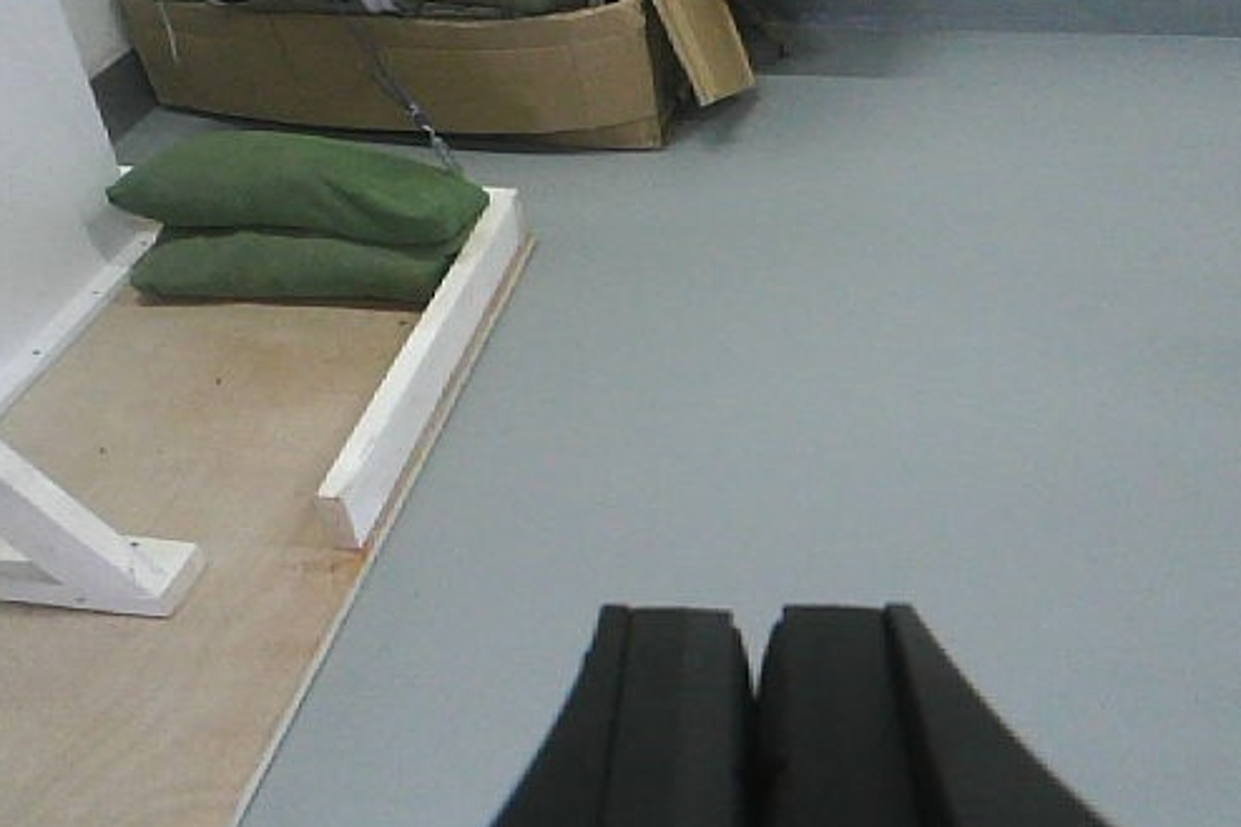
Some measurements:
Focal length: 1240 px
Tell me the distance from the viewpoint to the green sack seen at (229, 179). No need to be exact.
About 167 cm
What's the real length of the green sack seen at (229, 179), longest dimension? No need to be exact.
About 47 cm
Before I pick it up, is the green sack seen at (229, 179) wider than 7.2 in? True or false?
False
